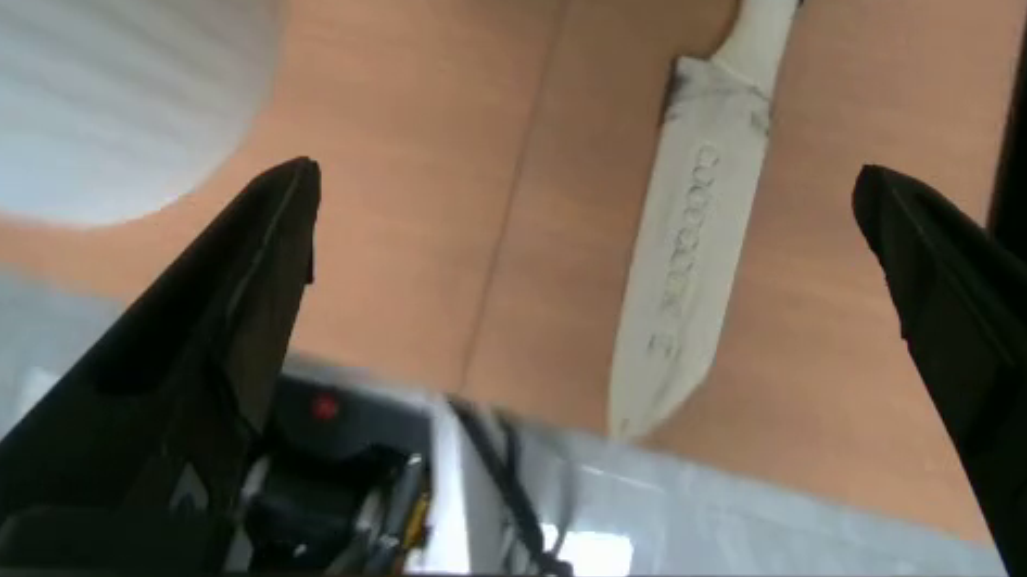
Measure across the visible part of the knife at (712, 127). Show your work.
True size: about 4.6 cm
Edge pixels: (664, 115), (769, 141)
Size in the image = sqrt((769 - 664)^2 + (141 - 115)^2) = 108 px
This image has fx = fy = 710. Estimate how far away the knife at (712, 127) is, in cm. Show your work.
Distance from the camera = focal length * true size / size in the image = 710 * 4.6 / 108 = 30.2 cm
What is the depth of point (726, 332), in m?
0.303
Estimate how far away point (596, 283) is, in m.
0.306
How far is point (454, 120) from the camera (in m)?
0.318
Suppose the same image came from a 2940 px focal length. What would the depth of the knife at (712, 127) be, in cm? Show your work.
Distance from the camera = focal length * true size / size in the image = 2940 * 4.6 / 108 = 125.2 cm
